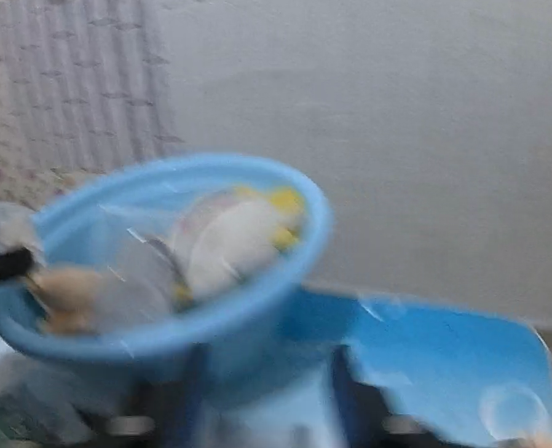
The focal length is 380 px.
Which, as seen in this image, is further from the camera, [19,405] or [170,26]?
[170,26]

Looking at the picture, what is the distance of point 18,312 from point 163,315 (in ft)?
0.41

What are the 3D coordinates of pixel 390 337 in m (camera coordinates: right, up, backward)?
(0.086, -0.083, -0.262)

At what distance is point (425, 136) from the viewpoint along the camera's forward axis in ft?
2.21

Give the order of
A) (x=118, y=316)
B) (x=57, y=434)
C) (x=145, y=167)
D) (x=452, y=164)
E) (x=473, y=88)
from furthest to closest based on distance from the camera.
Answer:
(x=452, y=164) → (x=473, y=88) → (x=145, y=167) → (x=57, y=434) → (x=118, y=316)

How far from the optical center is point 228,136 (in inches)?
31.77

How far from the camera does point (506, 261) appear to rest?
73.8cm

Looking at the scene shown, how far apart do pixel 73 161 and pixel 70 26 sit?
0.40 metres

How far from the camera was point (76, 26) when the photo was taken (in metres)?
0.75

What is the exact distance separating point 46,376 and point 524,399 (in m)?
0.36

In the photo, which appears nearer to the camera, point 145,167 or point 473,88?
point 145,167

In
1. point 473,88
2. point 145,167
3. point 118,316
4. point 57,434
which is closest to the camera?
point 118,316

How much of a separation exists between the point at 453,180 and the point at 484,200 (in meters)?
0.08

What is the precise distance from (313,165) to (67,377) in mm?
635

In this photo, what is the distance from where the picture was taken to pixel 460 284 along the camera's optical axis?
80.8 centimetres

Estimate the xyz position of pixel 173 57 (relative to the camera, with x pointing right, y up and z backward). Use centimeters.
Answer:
(-21.8, 36.4, -74.2)

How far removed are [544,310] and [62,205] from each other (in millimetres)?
1012

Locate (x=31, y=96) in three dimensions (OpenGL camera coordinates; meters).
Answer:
(-0.724, 0.400, -0.909)

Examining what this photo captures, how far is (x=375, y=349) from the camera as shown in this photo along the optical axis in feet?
0.83

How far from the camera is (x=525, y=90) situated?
0.55 meters

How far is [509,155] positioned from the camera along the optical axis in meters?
0.63

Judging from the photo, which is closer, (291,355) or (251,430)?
(251,430)

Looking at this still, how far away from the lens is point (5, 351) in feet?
0.89
